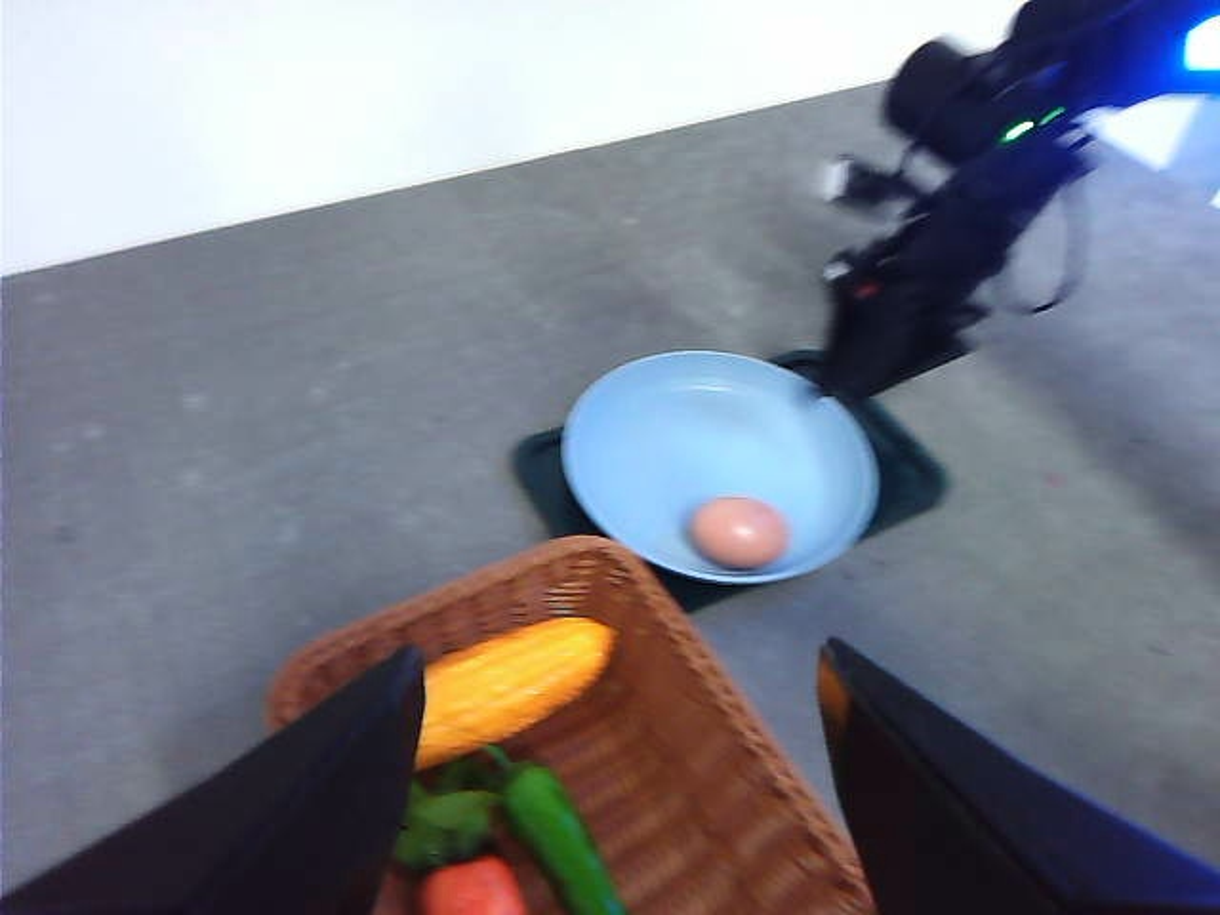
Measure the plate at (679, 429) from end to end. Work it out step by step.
Actual span ~ 21.1 cm
Endpoints: (569, 416), (871, 517)
Span in pixels = sqrt((871 - 569)**2 + (517 - 416)**2) = 318 px
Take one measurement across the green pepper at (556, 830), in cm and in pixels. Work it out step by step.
Actual span ~ 2.6 cm
Endpoints: (529, 845), (581, 817)
Span in pixels = sqrt((581 - 529)**2 + (845 - 817)**2) = 59 px
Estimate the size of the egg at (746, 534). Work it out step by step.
Actual span ~ 6.1 cm
Endpoints: (690, 523), (787, 542)
Span in pixels = sqrt((787 - 690)**2 + (542 - 523)**2) = 99 px
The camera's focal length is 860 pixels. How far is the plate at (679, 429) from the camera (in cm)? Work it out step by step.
Distance from the camera = focal length * actual span / span in pixels = 860 * 21.1 / 318 = 57.1 cm
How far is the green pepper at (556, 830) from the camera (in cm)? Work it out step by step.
Distance from the camera = focal length * actual span / span in pixels = 860 * 2.6 / 59 = 37.9 cm
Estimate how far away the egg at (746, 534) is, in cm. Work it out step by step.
Distance from the camera = focal length * actual span / span in pixels = 860 * 6.1 / 99 = 53.0 cm
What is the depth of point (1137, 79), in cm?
42.3
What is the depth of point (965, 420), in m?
0.66
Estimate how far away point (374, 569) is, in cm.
53.1
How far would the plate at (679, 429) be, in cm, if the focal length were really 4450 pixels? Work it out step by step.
Distance from the camera = focal length * actual span / span in pixels = 4450 * 21.1 / 318 = 295.3 cm
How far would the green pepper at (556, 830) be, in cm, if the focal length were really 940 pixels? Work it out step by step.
Distance from the camera = focal length * actual span / span in pixels = 940 * 2.6 / 59 = 41.4 cm
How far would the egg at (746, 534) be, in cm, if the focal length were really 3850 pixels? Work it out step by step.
Distance from the camera = focal length * actual span / span in pixels = 3850 * 6.1 / 99 = 237.2 cm
